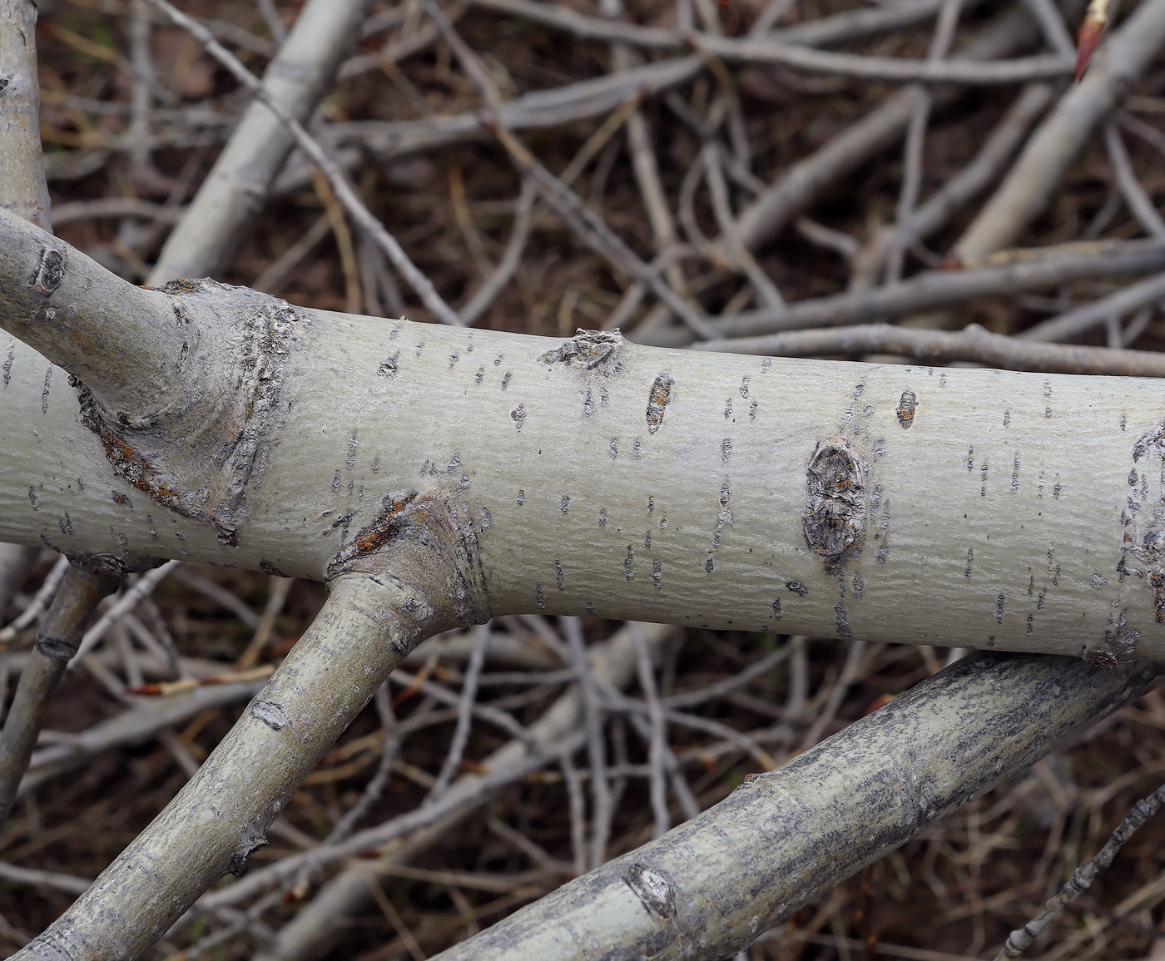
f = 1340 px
Give me the width of the thin bare twig at x=656, y=734, please.
0.004 m
